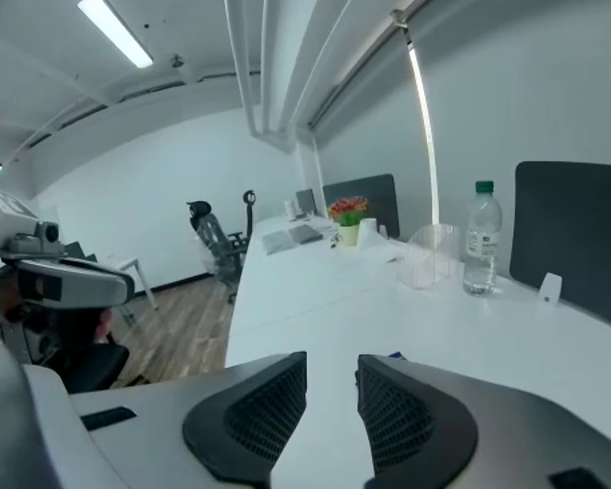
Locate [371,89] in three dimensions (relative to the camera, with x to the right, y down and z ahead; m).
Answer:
(0.369, -0.940, 1.017)

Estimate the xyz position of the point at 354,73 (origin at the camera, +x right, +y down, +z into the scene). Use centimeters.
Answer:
(29.1, -114.9, 111.0)

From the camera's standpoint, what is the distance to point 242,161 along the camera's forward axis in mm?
2974

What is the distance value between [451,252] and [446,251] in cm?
2.1

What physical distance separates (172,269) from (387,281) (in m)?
3.549

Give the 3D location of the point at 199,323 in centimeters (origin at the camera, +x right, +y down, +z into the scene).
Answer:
(-112.0, 80.0, 193.0)

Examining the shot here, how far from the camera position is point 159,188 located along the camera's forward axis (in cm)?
277.9

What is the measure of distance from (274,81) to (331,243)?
1.756 m

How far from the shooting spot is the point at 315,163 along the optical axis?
241.5 centimetres

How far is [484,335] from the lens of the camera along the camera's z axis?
0.718 feet

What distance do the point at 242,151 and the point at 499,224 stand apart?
10.817 feet

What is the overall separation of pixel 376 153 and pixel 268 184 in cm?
221.0

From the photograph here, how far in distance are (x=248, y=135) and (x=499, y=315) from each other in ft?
11.330

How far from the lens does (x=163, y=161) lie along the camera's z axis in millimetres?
2717

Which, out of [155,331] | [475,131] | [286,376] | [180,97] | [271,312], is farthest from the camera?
[180,97]

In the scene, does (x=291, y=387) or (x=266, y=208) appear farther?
(x=266, y=208)

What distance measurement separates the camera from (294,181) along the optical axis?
3.170 m

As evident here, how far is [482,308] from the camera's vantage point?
270 millimetres

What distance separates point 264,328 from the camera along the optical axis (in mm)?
401

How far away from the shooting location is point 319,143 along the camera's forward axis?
2.209 meters

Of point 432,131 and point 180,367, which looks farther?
point 180,367

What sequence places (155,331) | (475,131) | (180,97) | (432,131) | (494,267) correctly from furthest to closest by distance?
(180,97) > (155,331) > (432,131) > (475,131) > (494,267)
